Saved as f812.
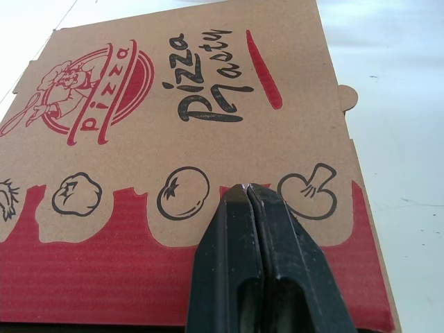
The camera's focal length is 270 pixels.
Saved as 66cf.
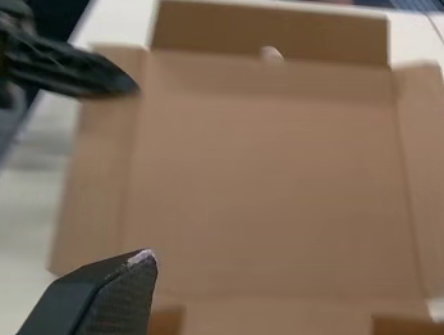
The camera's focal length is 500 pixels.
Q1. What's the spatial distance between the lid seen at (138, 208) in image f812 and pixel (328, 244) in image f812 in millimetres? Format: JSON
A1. {"answer_mm": 72}

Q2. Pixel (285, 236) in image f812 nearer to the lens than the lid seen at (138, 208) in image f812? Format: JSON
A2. {"answer": true}

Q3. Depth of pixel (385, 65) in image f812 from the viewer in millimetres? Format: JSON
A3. {"answer_mm": 195}

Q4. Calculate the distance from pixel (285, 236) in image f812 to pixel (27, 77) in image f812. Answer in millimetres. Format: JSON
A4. {"answer_mm": 207}

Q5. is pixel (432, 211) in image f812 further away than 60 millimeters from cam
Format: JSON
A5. {"answer": true}

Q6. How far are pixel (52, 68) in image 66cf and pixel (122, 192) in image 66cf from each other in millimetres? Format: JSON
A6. {"answer_mm": 87}

